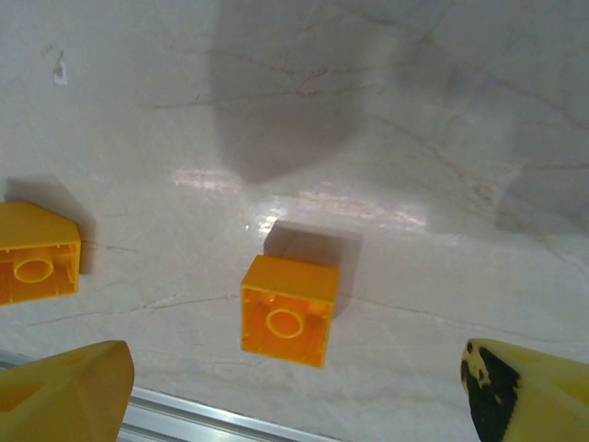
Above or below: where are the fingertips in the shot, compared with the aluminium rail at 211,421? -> Above
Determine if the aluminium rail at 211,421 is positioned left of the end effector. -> Yes
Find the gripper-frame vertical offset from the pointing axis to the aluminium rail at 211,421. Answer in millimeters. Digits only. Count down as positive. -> 117
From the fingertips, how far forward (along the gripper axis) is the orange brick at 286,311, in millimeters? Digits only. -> 29
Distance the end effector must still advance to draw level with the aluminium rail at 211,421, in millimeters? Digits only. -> 64
